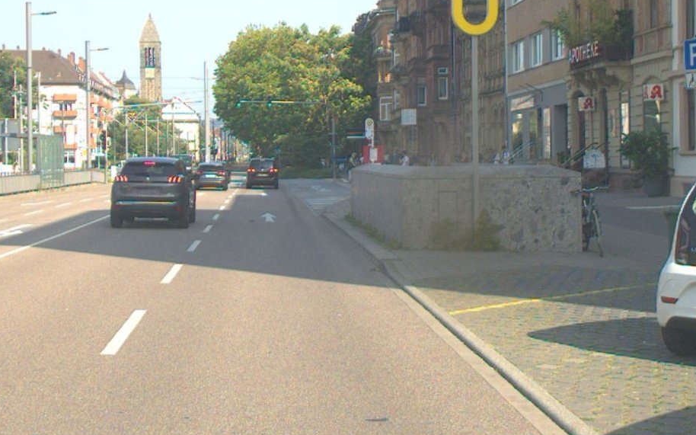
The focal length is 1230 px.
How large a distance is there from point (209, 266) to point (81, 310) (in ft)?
18.7

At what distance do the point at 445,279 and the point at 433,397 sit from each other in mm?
7712

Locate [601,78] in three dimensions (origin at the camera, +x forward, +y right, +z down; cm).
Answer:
(4710, 971, -505)

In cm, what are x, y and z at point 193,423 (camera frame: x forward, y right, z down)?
(722, -91, 114)

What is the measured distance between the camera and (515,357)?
9447mm

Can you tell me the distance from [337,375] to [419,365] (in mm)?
746

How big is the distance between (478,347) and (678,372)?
1.82 metres

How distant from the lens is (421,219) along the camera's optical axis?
20682 millimetres

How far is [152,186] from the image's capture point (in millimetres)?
27743

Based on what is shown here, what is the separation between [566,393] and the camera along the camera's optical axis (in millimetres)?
8108

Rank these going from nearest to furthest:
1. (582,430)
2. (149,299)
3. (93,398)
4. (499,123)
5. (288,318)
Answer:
(582,430) → (93,398) → (288,318) → (149,299) → (499,123)

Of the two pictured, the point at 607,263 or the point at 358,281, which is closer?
the point at 358,281

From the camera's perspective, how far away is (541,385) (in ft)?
27.9

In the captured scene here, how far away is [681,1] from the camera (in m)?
39.5

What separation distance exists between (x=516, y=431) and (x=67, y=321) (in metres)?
5.84

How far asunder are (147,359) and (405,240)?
1131 centimetres

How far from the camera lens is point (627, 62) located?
44283 millimetres

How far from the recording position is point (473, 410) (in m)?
7.77

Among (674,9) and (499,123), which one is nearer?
(674,9)

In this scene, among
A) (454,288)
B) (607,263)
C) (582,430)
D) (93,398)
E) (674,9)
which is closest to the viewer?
(582,430)

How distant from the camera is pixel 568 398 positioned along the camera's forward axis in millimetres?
7961

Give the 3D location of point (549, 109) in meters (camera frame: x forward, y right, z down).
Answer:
(57.09, 9.32, -4.78)

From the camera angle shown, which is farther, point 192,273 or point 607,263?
point 607,263
